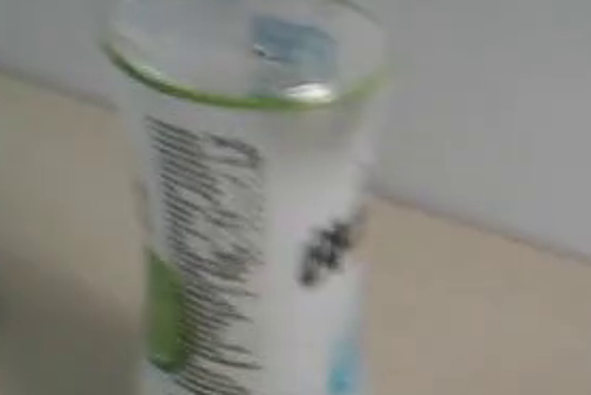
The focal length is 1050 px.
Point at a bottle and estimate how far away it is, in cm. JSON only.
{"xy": [246, 255], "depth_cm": 25.7}
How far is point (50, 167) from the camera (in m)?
0.476
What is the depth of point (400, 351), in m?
0.400
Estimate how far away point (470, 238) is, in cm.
46.9
